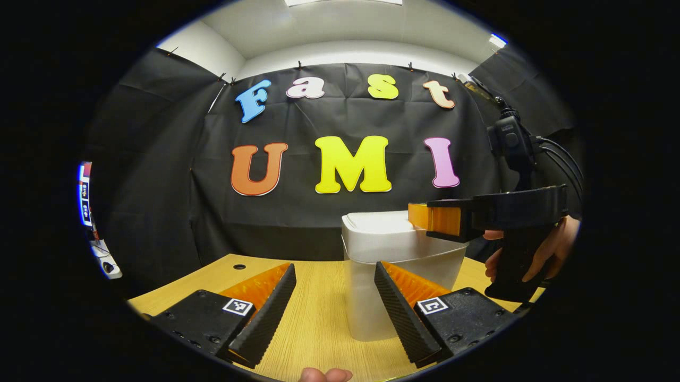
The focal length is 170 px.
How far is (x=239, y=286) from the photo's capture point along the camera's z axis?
0.295 feet

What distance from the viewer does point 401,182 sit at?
0.698 meters

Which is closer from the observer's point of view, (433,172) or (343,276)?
(343,276)

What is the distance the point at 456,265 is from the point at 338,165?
0.593 meters

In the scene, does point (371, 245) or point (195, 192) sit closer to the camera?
point (371, 245)

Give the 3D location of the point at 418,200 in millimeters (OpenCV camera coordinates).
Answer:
(353, 26, 684)

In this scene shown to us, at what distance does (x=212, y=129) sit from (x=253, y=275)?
32.74 inches

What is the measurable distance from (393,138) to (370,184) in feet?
0.898

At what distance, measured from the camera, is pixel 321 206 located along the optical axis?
0.682 meters

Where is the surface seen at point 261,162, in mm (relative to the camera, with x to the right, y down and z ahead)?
(-342, -166, 686)

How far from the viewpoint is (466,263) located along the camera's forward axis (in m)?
0.455

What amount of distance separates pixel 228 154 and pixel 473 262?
1.198 m

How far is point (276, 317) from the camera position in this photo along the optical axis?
7.8 centimetres

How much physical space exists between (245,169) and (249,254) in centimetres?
44.1

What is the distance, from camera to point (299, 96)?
72.6 centimetres

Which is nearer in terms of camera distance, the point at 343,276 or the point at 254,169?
the point at 343,276

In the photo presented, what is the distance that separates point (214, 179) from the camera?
2.143 feet

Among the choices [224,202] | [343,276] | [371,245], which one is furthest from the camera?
[224,202]

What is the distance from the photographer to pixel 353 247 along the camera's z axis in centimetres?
18.6

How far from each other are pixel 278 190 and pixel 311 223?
0.675ft

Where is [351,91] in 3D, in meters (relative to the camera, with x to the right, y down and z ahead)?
(0.069, -0.612, 0.729)

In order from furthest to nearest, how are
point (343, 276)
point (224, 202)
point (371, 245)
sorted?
1. point (224, 202)
2. point (343, 276)
3. point (371, 245)

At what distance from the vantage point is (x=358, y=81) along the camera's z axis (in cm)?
73.4
